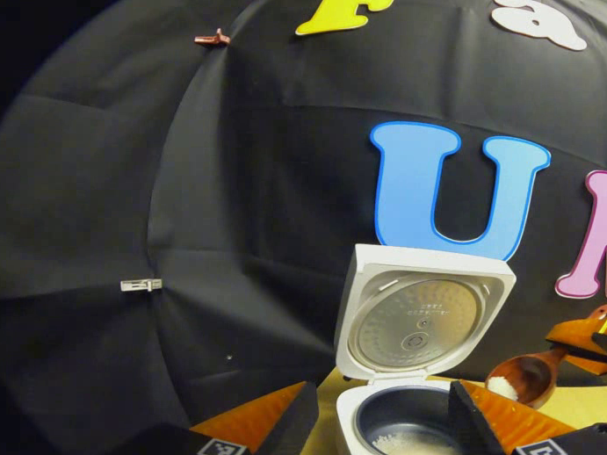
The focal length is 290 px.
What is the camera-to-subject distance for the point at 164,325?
569 mm

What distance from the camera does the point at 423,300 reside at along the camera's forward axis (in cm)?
31.5

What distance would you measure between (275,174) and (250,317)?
389 mm

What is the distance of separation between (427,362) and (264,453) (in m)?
0.404

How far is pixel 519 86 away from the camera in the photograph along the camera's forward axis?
1.162 ft

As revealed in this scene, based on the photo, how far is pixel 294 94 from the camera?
0.551 meters

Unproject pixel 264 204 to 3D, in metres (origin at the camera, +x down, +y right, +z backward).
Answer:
(-0.059, -0.087, -0.620)

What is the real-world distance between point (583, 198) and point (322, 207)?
524mm

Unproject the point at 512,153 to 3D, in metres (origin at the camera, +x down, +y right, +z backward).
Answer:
(-0.167, 0.354, -0.383)

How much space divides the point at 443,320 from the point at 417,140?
354 mm

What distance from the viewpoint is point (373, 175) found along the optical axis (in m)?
0.506

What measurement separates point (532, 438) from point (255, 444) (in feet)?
0.335

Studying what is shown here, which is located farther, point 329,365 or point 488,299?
point 329,365

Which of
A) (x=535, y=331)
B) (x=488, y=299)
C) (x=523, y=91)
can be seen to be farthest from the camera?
(x=535, y=331)

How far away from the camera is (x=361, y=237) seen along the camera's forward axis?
53.7 cm

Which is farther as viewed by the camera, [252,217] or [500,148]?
[252,217]

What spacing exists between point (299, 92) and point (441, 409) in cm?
73.7

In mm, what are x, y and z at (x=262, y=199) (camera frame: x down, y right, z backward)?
(-70, -93, -621)

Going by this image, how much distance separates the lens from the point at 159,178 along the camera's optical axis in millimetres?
565

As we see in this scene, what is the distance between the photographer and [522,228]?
39.4 cm

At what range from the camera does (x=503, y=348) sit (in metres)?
0.442

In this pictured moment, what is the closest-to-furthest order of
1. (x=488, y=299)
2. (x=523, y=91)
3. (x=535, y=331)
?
(x=488, y=299) → (x=523, y=91) → (x=535, y=331)

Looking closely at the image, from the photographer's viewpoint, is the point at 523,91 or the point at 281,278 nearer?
the point at 523,91
